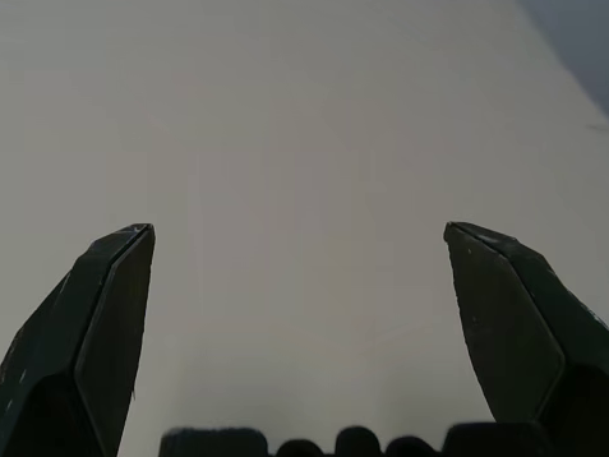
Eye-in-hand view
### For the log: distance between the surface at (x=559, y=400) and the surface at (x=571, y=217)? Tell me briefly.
The distance of the surface at (x=559, y=400) from the surface at (x=571, y=217) is about 0.294 meters.

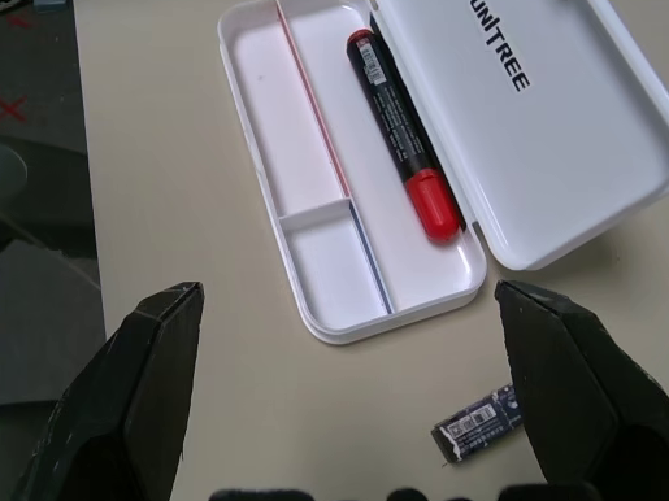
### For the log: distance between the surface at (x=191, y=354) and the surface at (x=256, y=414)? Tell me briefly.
The distance of the surface at (x=191, y=354) from the surface at (x=256, y=414) is about 0.123 meters.

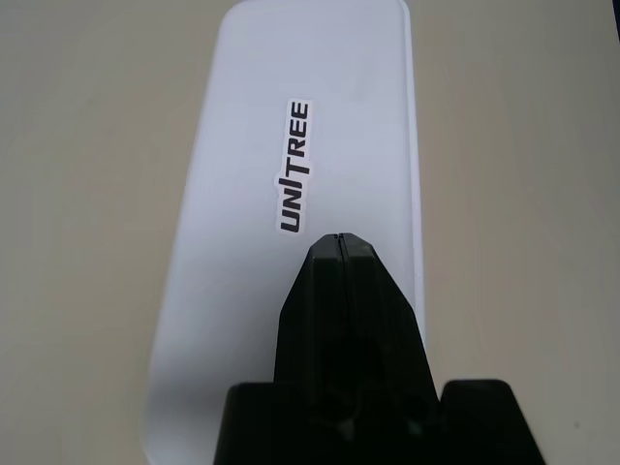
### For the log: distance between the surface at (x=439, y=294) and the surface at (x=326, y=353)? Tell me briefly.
The distance of the surface at (x=439, y=294) from the surface at (x=326, y=353) is about 0.077 meters.

